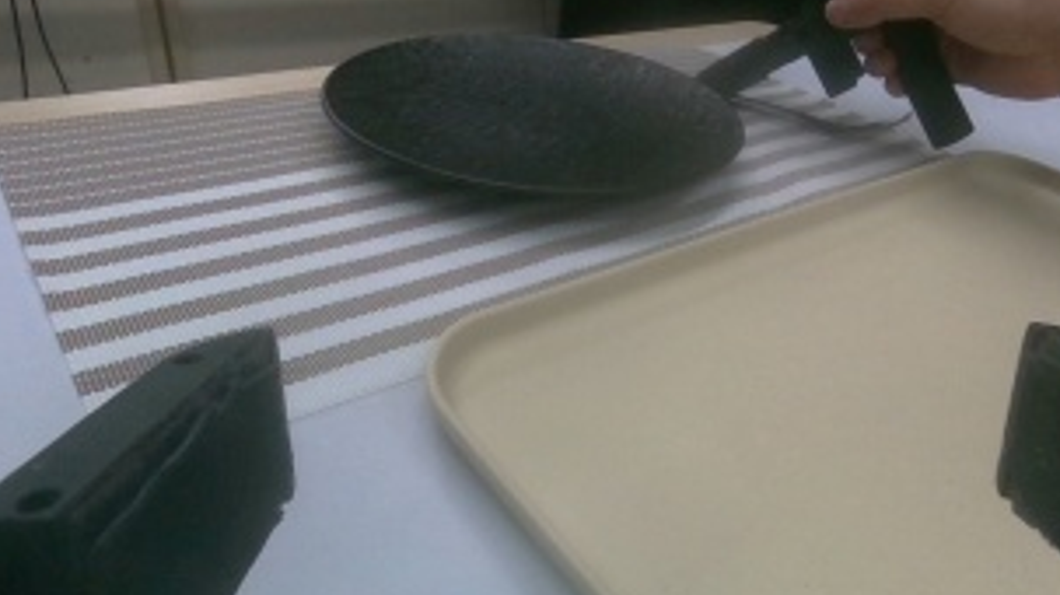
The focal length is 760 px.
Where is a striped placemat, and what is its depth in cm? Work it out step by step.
Location: (215, 222)
Opposite edges: (38, 283), (820, 193)
Size in pixels = √((820 - 38)² + (283 - 193)²) = 787 px
Actual size ≈ 33.5 cm
Depth = focal length × actual size / size in pixels = 760 × 33.5 / 787 = 32.4 cm
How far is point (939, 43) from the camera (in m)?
0.40
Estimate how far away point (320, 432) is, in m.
0.21
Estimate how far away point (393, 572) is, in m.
0.18
